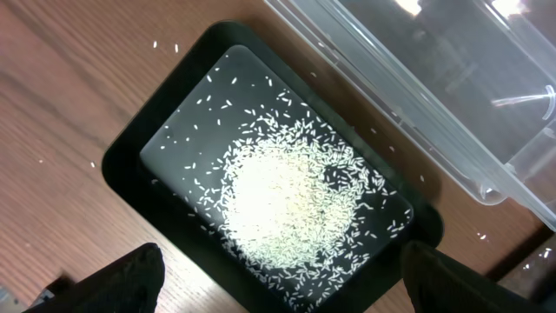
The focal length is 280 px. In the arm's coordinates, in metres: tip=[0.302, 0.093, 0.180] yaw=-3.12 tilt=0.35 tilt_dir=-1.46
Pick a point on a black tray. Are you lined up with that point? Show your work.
Black tray: pixel (130, 179)
Where the gripper would land: (285, 171)
Offset right in the picture ~ -0.151 m
Offset up in the picture ~ -0.009 m
Picture right, in the arm's axes = (cos(yaw), sin(yaw)) = (cos(-3.12), sin(-3.12)) = (-1.000, -0.022)
Picture up, in the arm's axes = (-sin(yaw), cos(yaw)) = (0.022, -1.000)
Move = offset right * picture right + offset up * picture up = -0.151 * (-1.000, -0.022) + (-0.009) * (0.022, -1.000) = (0.151, 0.012) m
Goal = tip + move = (0.302, 0.093) + (0.151, 0.012) = (0.453, 0.105) m
Distance to move = sqrt(0.151**2 + 0.012**2) = 0.151 m
Lined up (within 0.02 m)? 0.151 >= 0.02, so no
